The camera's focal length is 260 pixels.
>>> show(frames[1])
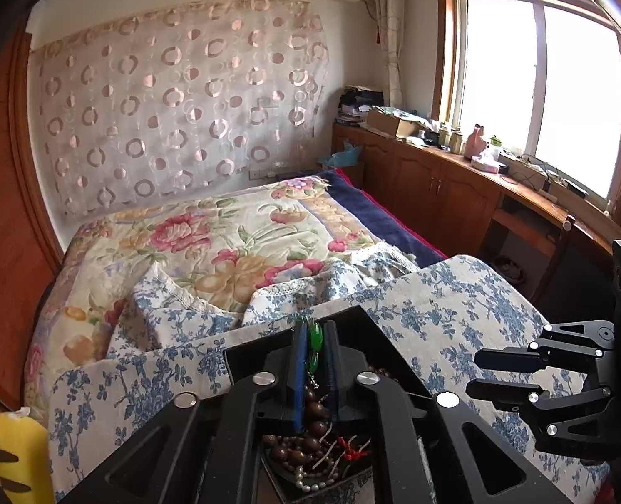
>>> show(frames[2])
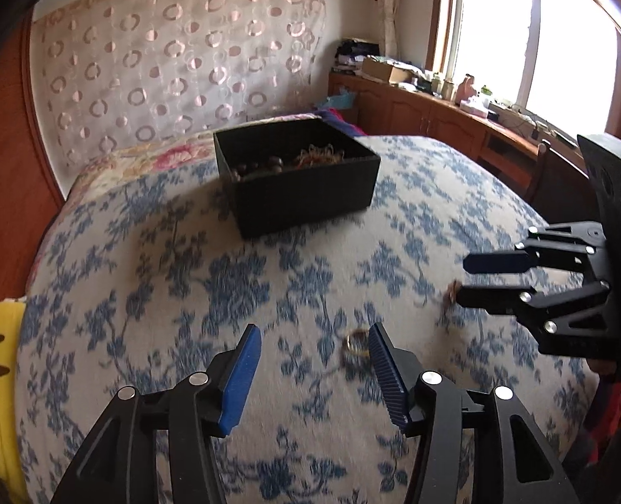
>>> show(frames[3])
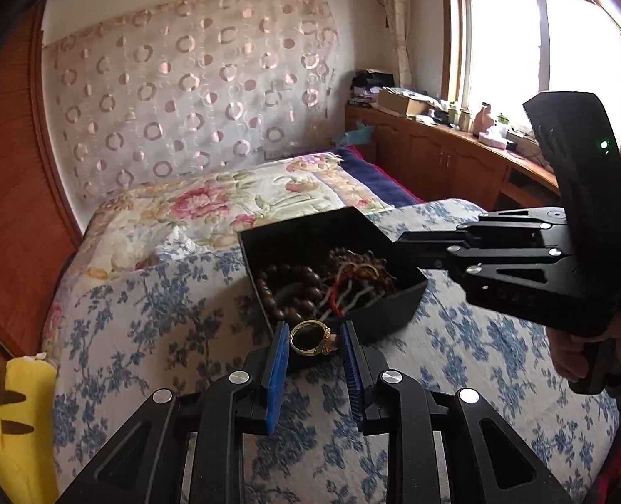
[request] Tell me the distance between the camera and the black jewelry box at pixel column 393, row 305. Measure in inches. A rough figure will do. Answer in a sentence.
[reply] In this image, the depth of the black jewelry box at pixel column 393, row 305 is roughly 7 inches.
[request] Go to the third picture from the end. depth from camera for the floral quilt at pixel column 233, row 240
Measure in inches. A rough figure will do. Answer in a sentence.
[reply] Seen from the camera, the floral quilt at pixel column 233, row 240 lies at a depth of 36 inches.
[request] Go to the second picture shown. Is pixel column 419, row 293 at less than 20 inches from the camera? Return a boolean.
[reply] True
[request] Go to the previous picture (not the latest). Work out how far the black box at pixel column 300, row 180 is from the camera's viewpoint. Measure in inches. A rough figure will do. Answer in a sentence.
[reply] The camera's distance to the black box at pixel column 300, row 180 comes out to 7 inches.
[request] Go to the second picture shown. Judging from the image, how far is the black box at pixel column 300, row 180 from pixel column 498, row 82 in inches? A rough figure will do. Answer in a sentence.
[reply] Going straight from the black box at pixel column 300, row 180 to pixel column 498, row 82 covers 76 inches.
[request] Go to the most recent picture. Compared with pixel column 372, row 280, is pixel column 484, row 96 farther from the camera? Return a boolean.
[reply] True
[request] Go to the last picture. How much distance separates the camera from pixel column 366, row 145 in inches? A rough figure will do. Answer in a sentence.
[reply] The estimated depth of pixel column 366, row 145 from the camera is 70 inches.
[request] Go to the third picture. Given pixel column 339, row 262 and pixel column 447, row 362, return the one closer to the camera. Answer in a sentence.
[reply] Between pixel column 339, row 262 and pixel column 447, row 362, the one more in the foreground is pixel column 447, row 362.
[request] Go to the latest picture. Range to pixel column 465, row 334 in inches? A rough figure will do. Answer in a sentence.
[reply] In camera coordinates, pixel column 465, row 334 has a depth of 8 inches.
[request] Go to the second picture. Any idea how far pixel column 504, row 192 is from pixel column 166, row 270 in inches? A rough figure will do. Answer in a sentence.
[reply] The distance of pixel column 504, row 192 from pixel column 166, row 270 is about 18 inches.
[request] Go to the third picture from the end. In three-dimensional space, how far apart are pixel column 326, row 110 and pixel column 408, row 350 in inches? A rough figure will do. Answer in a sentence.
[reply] The distance from pixel column 326, row 110 to pixel column 408, row 350 is 85 inches.
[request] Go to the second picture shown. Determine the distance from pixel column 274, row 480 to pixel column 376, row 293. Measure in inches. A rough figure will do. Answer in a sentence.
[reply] The distance from pixel column 274, row 480 to pixel column 376, row 293 is 5 inches.
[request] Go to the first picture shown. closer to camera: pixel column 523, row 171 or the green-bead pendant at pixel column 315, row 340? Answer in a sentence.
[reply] Weighing pixel column 523, row 171 against the green-bead pendant at pixel column 315, row 340 for camera distance, the nearer is the green-bead pendant at pixel column 315, row 340.
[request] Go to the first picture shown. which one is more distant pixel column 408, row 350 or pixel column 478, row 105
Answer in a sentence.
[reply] From the camera's viewpoint, the farther of pixel column 408, row 350 and pixel column 478, row 105 is pixel column 478, row 105.
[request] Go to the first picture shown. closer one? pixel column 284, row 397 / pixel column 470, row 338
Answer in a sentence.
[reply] For pixel column 284, row 397 versus pixel column 470, row 338, closer to the camera is pixel column 284, row 397.
